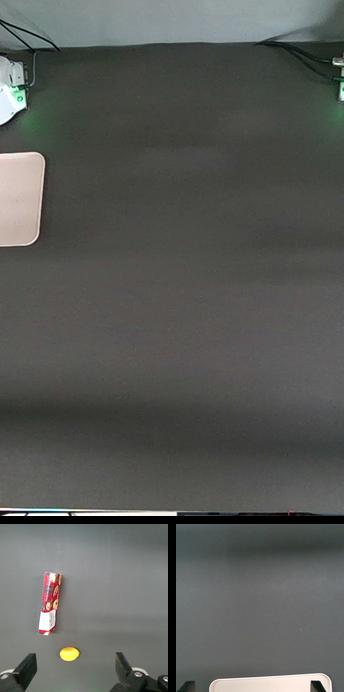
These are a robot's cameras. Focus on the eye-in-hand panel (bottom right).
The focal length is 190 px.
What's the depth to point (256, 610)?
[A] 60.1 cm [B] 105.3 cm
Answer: A
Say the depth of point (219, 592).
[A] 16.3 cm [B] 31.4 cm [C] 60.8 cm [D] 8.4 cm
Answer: C
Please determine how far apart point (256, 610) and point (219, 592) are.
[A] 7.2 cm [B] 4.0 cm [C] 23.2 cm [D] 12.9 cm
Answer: D
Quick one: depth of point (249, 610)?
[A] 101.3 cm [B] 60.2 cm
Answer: B
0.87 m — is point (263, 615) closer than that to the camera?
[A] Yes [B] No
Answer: A
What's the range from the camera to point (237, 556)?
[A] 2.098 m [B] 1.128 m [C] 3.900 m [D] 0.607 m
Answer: D
